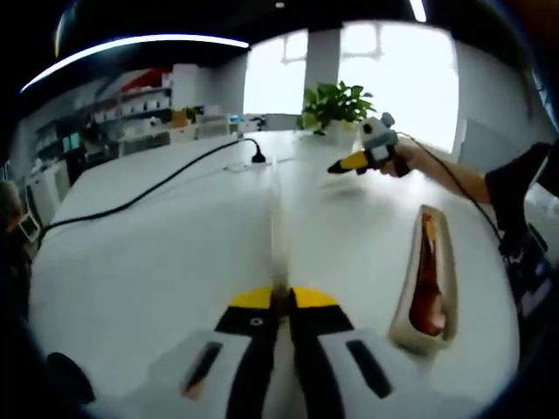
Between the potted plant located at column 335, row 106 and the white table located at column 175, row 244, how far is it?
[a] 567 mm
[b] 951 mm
[b] 951 mm
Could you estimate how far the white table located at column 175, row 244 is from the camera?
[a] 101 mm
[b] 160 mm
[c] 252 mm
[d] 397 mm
[b] 160 mm
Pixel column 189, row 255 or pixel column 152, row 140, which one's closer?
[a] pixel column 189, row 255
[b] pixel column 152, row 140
[a] pixel column 189, row 255
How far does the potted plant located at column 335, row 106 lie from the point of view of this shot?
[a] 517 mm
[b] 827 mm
[b] 827 mm
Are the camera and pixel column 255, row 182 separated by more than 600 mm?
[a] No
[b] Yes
[a] No
